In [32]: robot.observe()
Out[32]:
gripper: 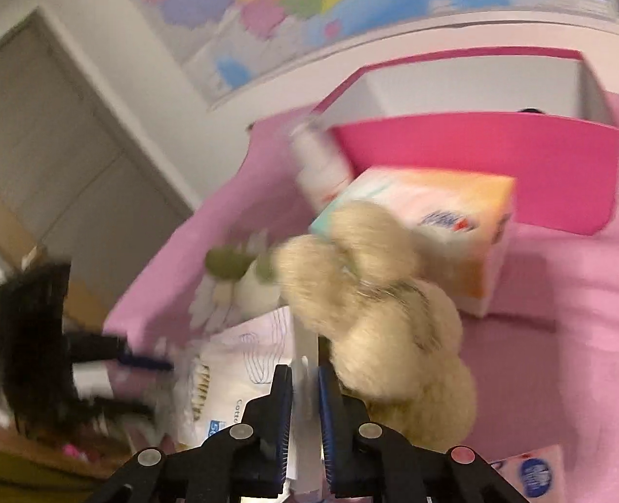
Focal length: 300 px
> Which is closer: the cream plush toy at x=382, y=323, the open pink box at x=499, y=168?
the cream plush toy
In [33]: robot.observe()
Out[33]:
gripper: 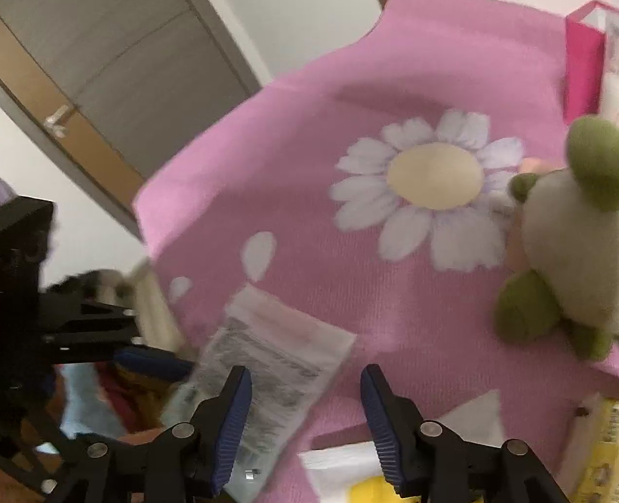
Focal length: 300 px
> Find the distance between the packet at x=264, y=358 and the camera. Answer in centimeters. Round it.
13 centimeters
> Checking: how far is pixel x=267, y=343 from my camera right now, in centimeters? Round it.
14 centimeters
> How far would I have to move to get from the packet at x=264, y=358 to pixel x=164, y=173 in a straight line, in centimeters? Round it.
28 centimeters
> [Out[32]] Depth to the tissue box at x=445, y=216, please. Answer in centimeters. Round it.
15 centimeters
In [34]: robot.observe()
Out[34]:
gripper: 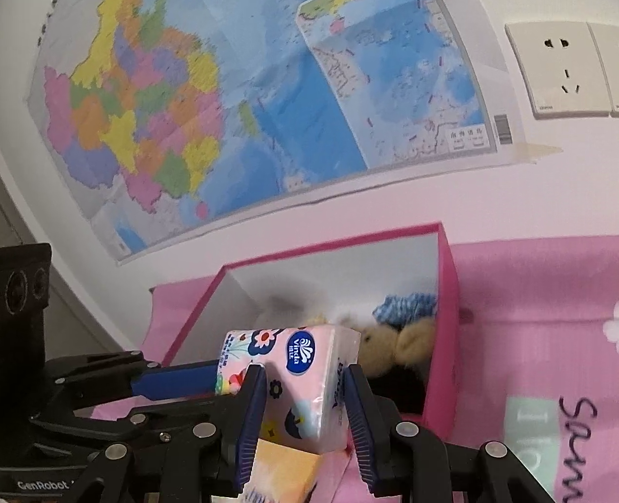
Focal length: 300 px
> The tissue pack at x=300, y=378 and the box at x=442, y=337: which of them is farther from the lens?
the box
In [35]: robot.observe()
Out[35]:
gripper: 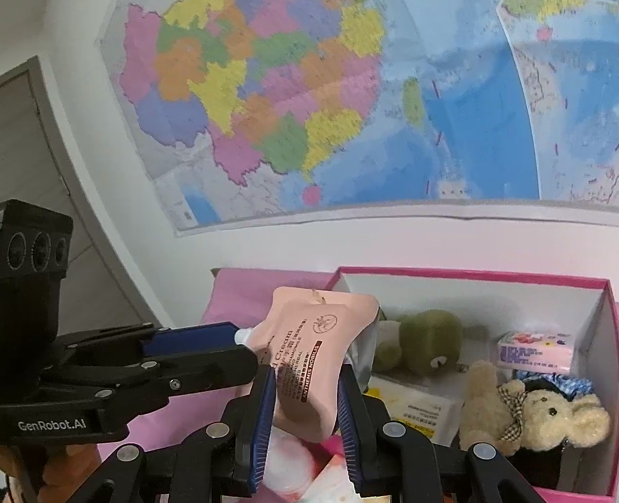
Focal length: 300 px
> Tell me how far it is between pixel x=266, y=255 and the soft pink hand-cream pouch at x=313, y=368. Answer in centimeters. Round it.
43 centimeters
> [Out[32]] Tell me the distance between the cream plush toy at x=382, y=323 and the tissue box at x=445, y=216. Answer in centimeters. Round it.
9 centimeters
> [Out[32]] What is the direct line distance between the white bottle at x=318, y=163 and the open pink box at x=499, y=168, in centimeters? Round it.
13 centimeters
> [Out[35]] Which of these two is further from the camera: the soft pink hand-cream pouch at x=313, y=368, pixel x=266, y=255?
pixel x=266, y=255
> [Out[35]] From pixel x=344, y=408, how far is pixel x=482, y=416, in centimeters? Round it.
13 centimeters
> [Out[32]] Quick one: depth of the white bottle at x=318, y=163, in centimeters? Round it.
22 centimeters
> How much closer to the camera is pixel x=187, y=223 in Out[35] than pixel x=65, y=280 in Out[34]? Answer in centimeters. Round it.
44 centimeters
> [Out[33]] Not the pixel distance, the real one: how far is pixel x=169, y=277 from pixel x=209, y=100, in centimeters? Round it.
121 centimeters
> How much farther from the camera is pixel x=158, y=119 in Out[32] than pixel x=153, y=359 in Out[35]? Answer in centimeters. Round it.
90 centimeters
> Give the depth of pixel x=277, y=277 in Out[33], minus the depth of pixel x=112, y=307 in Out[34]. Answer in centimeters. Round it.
-91 centimeters
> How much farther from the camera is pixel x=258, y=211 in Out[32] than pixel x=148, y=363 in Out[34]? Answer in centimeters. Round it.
25 centimeters
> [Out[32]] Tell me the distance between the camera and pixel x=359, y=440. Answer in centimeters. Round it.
6 centimeters
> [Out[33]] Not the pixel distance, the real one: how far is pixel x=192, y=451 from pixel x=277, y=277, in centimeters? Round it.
10 centimeters
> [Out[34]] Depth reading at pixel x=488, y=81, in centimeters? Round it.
19 centimeters
